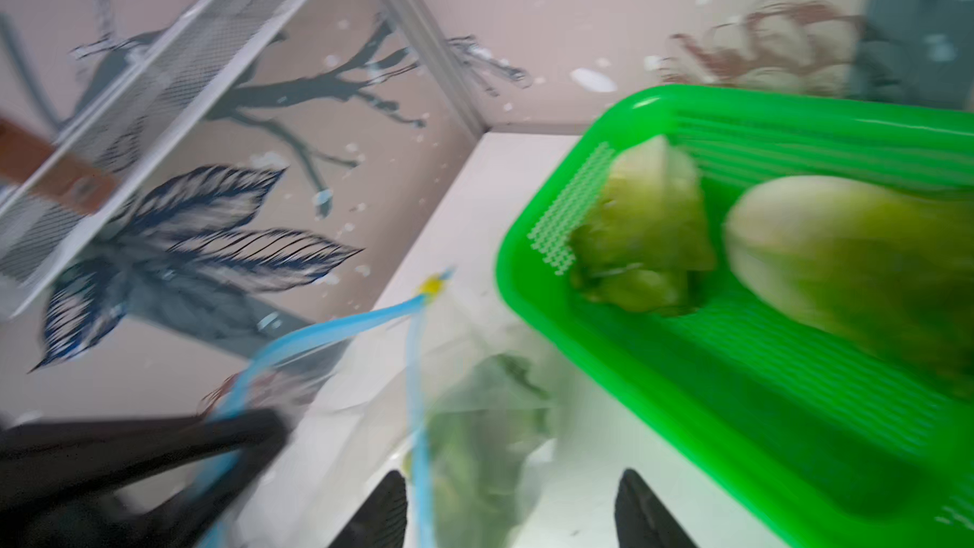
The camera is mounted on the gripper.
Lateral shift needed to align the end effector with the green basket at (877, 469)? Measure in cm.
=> right: 24.8 centimetres
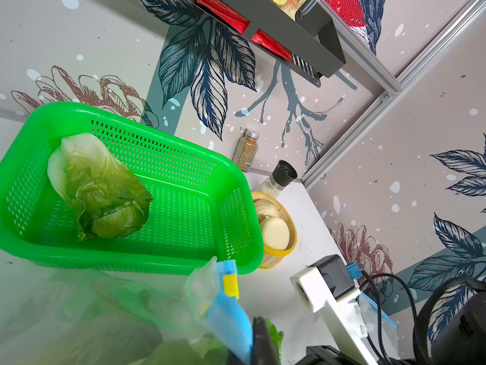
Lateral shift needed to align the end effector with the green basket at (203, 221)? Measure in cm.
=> left: 9.6 centimetres
